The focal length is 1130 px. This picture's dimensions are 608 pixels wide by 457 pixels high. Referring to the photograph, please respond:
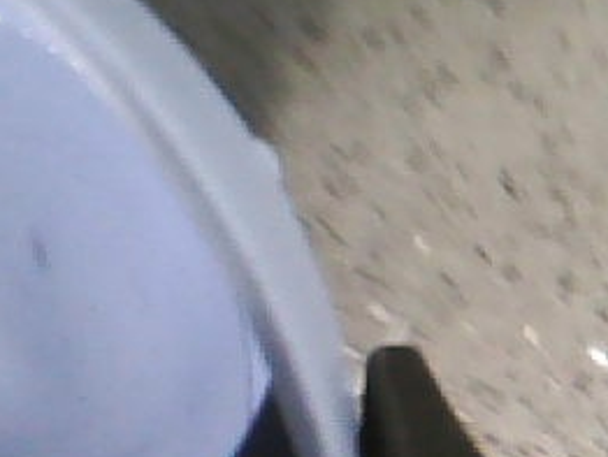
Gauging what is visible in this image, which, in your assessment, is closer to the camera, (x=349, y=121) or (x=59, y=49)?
(x=59, y=49)

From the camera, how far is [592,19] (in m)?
0.174

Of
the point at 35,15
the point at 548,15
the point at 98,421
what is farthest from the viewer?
the point at 548,15

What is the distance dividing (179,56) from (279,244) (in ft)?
0.099

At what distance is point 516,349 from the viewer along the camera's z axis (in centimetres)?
18.7

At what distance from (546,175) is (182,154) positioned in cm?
7.3

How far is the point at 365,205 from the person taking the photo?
184mm

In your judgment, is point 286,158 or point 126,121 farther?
point 286,158

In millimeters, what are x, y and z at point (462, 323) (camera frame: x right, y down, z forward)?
(26, 16, 187)

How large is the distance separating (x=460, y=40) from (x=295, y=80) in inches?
1.06

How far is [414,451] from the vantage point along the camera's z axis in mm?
93

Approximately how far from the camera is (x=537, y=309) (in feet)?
0.608

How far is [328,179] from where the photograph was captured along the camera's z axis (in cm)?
18.4

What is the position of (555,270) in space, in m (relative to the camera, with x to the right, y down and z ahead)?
(0.041, 0.007, 0.183)

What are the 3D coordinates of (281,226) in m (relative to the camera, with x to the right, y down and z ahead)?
(-0.003, 0.000, 0.138)

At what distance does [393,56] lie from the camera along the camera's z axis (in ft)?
0.585

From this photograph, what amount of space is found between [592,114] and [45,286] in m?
0.088

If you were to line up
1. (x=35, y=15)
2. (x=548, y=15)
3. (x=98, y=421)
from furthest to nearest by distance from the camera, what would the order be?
(x=548, y=15) > (x=98, y=421) > (x=35, y=15)

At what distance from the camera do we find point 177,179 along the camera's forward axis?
130mm

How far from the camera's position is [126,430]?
0.148 meters

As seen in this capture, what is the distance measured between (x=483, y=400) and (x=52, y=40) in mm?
97

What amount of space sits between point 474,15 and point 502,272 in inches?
1.65

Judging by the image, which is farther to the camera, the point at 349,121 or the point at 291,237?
the point at 349,121
